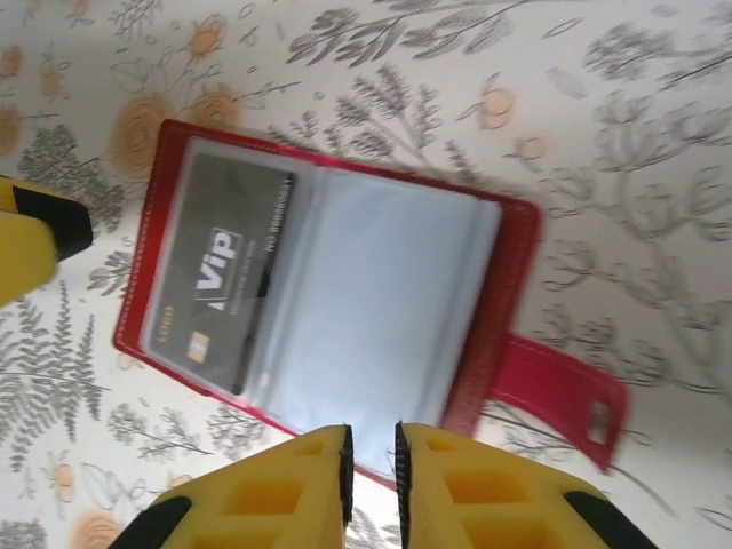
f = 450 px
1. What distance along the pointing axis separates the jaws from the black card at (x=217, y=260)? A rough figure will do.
9 cm
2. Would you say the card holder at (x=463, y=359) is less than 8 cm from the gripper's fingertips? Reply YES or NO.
YES
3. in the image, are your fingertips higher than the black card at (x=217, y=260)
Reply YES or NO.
NO
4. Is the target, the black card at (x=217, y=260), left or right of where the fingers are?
Left
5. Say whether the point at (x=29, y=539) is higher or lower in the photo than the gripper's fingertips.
Lower
